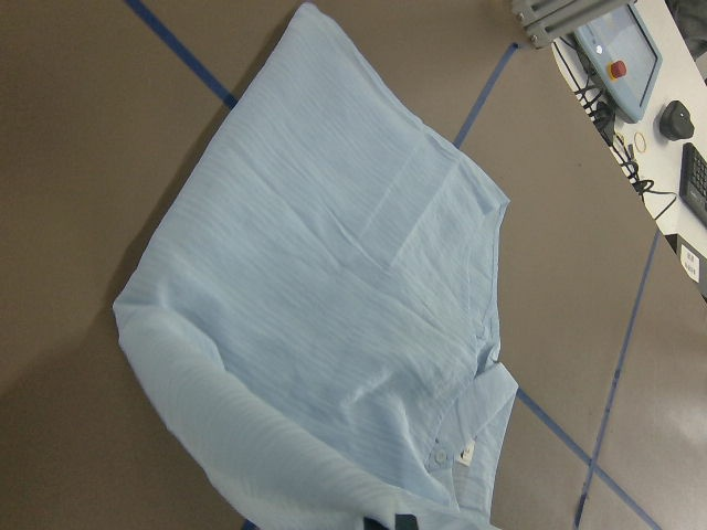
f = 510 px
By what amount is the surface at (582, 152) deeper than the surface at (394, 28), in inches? Behind the surface at (394, 28), at a greater camera distance, sits the surface at (582, 152), by 7.5 inches.
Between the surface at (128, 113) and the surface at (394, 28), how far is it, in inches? A straight line from the surface at (394, 28) to the surface at (128, 113) would be 11.2 inches long.
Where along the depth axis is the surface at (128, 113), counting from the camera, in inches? Judging by eye, the surface at (128, 113) is 13.8 inches from the camera.
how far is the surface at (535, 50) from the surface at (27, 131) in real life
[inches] The actual distance between the surface at (27, 131) and the surface at (535, 50) is close to 22.9 inches.
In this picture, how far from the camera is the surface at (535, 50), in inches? The scene depth at the surface at (535, 50) is 25.7 inches.
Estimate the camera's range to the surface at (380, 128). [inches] The surface at (380, 128) sits 19.1 inches from the camera.
